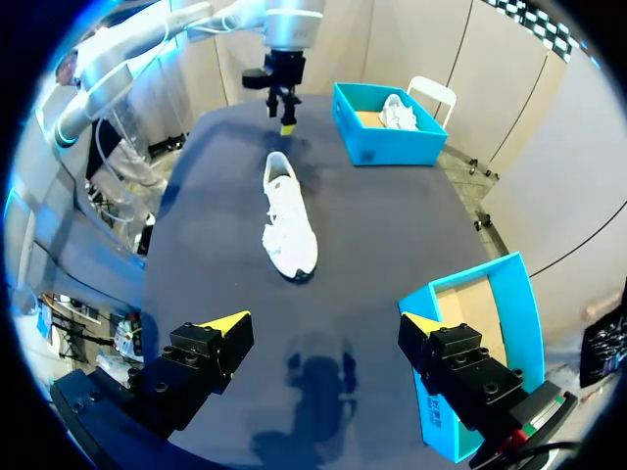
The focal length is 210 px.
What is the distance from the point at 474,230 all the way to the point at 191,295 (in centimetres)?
79.5

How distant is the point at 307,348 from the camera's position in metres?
0.366

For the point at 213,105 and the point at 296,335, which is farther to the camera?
the point at 213,105

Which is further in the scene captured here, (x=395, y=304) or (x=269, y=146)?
(x=269, y=146)

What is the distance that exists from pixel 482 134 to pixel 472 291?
6.910 feet

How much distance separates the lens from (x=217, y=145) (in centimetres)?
63.5

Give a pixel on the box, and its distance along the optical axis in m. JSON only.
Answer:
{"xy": [387, 121], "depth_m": 0.655}

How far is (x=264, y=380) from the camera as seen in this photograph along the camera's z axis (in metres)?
0.328

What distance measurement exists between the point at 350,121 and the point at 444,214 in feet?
1.295

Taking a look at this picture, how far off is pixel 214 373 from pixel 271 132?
0.772m

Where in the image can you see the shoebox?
[509, 324]

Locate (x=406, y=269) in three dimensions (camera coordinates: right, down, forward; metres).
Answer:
(0.184, 0.067, 0.452)

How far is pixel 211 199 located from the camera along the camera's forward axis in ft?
1.702

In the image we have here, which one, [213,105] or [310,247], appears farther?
[213,105]

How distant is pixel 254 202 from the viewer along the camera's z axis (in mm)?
517

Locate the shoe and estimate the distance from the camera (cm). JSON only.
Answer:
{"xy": [286, 218], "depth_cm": 40.2}

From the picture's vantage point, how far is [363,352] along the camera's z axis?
36.7 cm

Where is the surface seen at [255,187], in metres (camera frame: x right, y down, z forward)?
(-0.200, -0.150, 0.541)

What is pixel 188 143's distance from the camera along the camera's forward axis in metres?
0.651

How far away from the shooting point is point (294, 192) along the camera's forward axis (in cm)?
41.5
